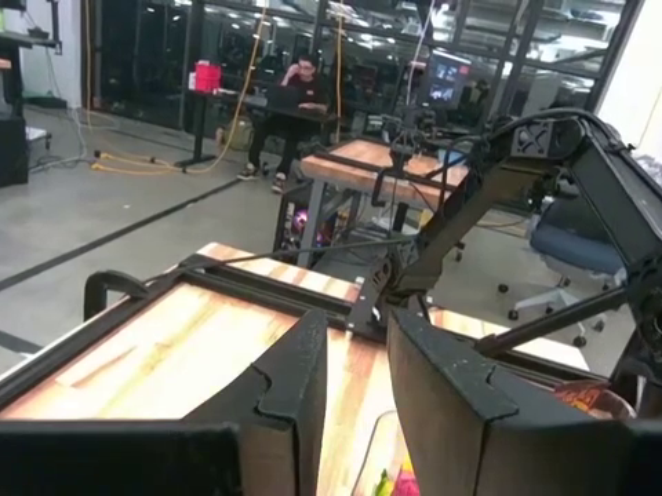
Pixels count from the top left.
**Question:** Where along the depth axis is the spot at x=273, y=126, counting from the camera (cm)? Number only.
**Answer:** 474.2

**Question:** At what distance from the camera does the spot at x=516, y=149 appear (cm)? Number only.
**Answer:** 44.7

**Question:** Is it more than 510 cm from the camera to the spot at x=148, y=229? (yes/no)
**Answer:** No.

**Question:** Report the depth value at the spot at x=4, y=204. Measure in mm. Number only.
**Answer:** 3078

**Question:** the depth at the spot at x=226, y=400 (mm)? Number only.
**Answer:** 62

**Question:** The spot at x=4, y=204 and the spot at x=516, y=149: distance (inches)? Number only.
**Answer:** 142.8

